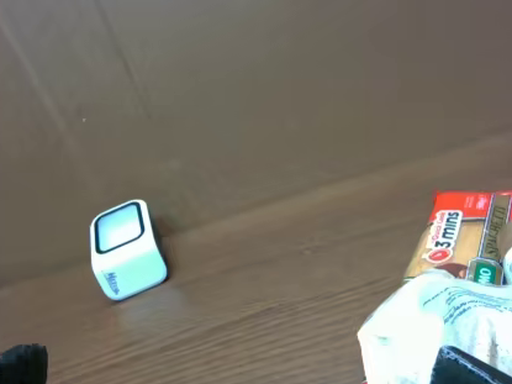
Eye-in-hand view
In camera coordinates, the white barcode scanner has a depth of 52 centimetres.
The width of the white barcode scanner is 9 centimetres.
